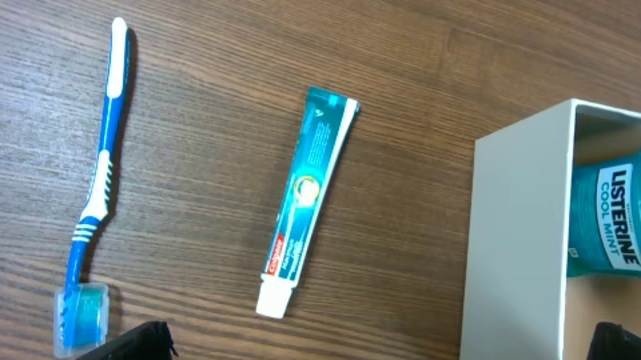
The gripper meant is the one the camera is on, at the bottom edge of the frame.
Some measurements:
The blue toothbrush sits 20.2 centimeters from the gripper's fingertips.
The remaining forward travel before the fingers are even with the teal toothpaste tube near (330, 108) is 20.1 centimeters.
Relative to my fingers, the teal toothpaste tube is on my left.
